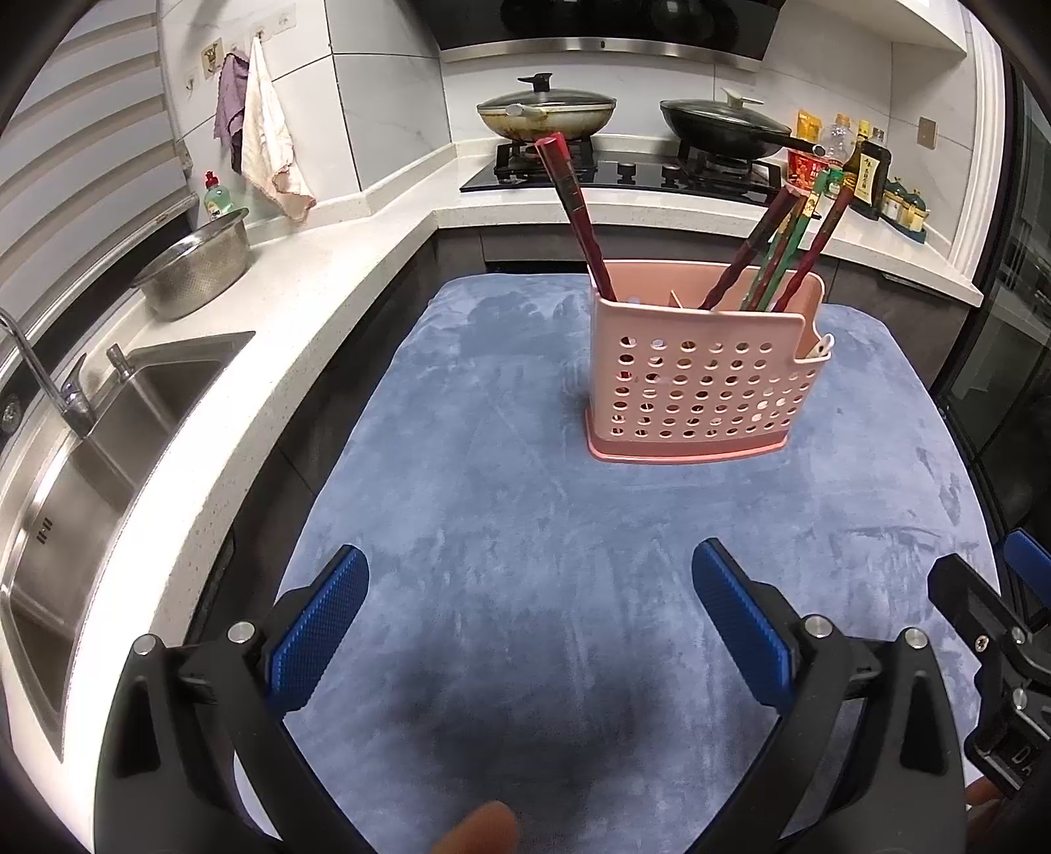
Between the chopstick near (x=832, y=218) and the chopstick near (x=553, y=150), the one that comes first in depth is the chopstick near (x=553, y=150).
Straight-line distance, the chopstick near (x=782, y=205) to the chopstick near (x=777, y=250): 0.121 meters.
